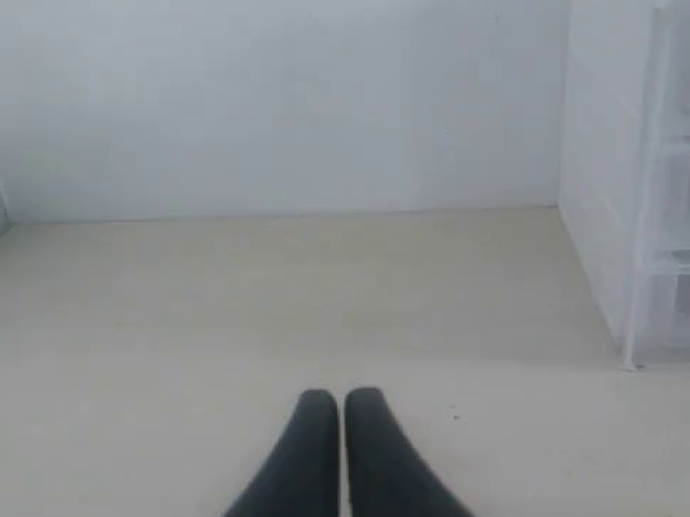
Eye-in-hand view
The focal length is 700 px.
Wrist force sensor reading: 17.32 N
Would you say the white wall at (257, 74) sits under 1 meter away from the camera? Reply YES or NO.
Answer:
YES.
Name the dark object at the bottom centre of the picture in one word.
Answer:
Gripper
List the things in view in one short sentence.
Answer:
A dark two-fingered gripper, a pale flat surface, white walls and a white shelf-like structure are in view.
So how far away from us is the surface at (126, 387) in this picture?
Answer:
About 0.459 meters.
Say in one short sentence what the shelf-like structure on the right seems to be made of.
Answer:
It seems to be made of white or translucent plastic.
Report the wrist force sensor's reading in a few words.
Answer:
17.32 N
